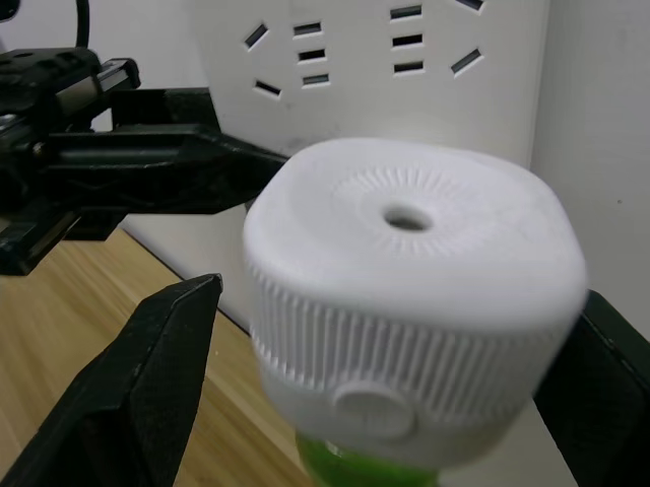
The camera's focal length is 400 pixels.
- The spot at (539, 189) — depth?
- Approximately 8 centimetres
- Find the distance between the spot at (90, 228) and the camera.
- Approximately 13 centimetres
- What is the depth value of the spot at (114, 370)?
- Approximately 6 centimetres
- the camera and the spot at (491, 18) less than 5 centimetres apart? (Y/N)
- N
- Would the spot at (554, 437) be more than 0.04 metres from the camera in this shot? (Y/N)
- Y
